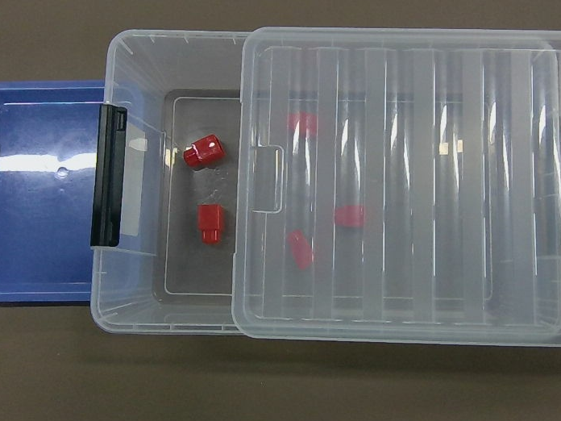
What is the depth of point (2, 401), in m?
0.81
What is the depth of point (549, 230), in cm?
67.7
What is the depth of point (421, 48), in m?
0.70
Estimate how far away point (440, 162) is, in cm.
68.0
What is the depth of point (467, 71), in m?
0.70
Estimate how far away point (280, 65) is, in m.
0.70
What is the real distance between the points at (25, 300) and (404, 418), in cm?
58.8
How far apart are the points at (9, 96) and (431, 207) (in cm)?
66.2
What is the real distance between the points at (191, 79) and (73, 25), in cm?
21.0
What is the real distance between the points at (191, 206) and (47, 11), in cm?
39.5
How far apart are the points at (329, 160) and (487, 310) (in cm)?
26.3
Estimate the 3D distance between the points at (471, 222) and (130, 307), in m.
0.50
